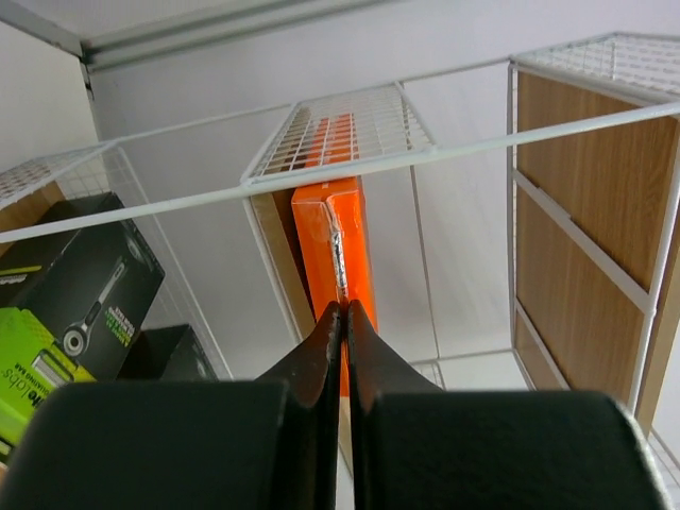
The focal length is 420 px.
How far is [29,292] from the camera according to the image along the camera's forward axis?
25.2cm

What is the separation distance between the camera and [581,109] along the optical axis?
22.2 centimetres

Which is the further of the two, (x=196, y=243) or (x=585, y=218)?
(x=196, y=243)

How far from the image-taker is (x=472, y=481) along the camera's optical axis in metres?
0.029

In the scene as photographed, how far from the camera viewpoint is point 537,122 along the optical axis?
284 mm

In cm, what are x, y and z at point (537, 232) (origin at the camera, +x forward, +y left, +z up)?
(33.0, -15.2, 2.0)

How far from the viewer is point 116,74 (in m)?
0.488

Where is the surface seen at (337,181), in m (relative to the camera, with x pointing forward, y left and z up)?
(0.158, 0.003, 0.029)

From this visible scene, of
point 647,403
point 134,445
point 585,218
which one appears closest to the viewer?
point 134,445

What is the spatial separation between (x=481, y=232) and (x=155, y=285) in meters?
0.353

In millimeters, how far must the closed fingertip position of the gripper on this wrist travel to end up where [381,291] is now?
365

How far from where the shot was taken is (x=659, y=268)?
182 mm

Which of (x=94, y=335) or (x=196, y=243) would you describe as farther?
(x=196, y=243)

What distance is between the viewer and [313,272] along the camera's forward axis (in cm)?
15.9

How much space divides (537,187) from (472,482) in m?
0.318

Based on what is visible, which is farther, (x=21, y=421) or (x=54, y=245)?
(x=54, y=245)

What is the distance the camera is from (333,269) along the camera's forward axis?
0.502ft

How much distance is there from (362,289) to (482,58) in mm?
405

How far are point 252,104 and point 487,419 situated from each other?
20.74 inches

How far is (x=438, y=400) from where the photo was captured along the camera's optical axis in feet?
0.109

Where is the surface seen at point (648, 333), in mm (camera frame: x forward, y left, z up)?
(199, -146, -37)

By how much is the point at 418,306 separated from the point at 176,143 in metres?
0.354

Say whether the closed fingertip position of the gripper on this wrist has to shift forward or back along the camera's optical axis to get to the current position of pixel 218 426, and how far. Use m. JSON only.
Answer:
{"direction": "back", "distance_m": 0.117}

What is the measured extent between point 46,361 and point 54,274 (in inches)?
2.21

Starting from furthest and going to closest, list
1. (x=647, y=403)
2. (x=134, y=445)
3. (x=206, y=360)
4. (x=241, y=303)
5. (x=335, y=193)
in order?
(x=241, y=303), (x=206, y=360), (x=647, y=403), (x=335, y=193), (x=134, y=445)

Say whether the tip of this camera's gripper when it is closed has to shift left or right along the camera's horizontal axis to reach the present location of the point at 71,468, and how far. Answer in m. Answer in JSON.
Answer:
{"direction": "left", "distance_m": 0.018}

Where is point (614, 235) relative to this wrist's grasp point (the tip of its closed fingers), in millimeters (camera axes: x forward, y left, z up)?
(67, -142, 30)
